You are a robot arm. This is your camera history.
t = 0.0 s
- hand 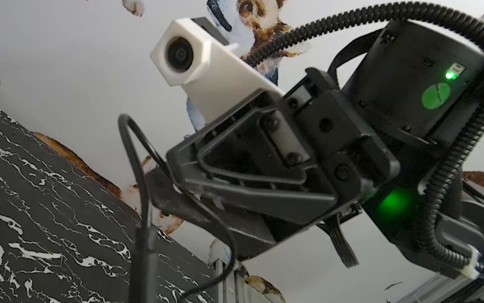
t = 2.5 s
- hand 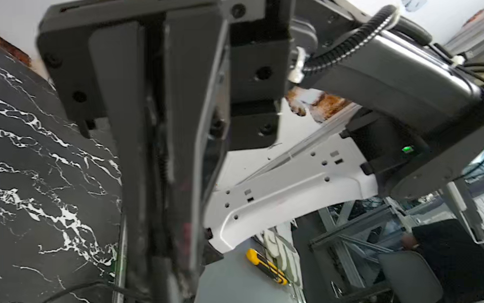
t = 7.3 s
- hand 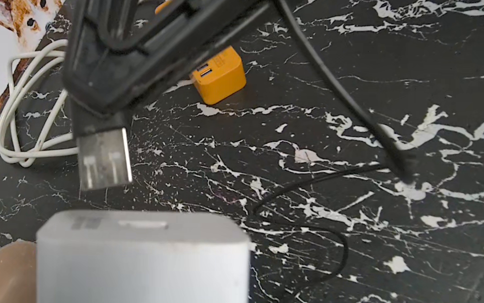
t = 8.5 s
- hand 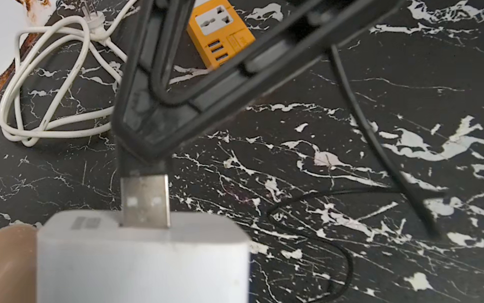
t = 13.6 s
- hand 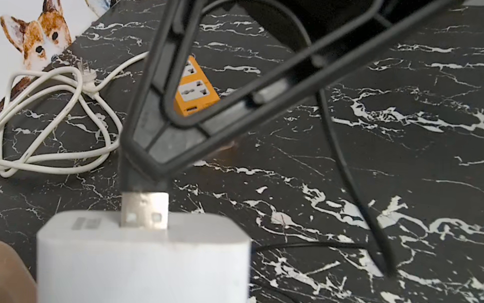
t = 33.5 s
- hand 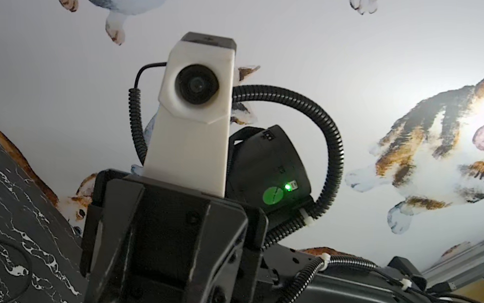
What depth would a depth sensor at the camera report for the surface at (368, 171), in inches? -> 27.7
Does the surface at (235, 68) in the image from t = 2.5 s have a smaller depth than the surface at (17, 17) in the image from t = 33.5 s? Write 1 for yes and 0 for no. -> 1
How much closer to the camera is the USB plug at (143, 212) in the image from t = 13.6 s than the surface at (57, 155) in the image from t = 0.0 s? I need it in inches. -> 19.4
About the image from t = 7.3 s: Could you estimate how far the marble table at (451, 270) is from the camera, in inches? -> 10.7
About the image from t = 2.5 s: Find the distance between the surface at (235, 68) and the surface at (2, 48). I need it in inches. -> 21.9
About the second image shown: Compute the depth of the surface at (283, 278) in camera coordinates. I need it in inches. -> 34.3
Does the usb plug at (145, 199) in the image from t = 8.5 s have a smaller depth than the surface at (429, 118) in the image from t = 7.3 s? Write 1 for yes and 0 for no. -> 1
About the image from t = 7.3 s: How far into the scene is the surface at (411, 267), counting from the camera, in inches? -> 10.8
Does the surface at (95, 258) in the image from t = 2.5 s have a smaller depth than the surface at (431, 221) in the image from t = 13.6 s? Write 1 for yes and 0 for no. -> 0
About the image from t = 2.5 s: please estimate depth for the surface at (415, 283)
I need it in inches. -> 86.7
